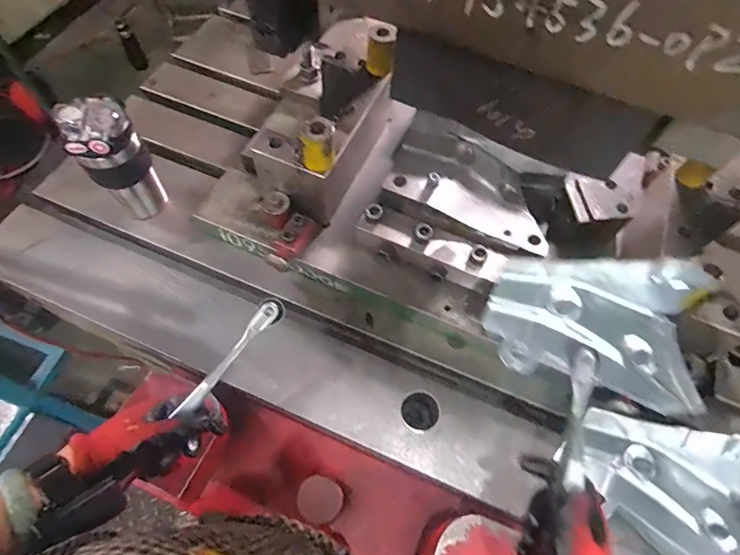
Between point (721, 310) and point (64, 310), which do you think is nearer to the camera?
point (721, 310)

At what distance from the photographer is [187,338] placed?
630 millimetres

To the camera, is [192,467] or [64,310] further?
[64,310]

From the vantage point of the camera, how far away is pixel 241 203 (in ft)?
2.095

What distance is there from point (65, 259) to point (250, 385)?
34.5cm

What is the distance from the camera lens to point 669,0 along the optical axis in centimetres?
25.2

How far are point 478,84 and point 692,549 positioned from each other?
1.740 ft

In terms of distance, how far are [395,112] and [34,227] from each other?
585mm

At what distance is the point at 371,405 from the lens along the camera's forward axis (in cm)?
57.6

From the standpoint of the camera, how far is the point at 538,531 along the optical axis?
0.401 metres

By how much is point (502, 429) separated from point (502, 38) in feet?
1.495

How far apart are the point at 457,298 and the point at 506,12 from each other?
1.223ft

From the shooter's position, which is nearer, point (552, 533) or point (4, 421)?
point (552, 533)

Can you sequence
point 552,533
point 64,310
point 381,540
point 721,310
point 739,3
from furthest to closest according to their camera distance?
point 64,310, point 381,540, point 721,310, point 552,533, point 739,3

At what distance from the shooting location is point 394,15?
0.335m

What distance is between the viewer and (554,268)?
461 millimetres

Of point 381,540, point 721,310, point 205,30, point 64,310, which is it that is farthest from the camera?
point 205,30

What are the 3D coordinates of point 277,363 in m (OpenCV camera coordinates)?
(-0.121, 0.113, 0.565)

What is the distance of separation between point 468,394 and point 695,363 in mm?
275

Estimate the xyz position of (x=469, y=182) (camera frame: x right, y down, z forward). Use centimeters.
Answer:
(14.3, -13.7, 62.1)

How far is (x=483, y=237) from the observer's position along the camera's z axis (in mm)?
596

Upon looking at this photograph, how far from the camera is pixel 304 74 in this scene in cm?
72.9

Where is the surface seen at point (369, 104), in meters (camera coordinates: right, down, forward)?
(0.000, -0.244, 0.608)
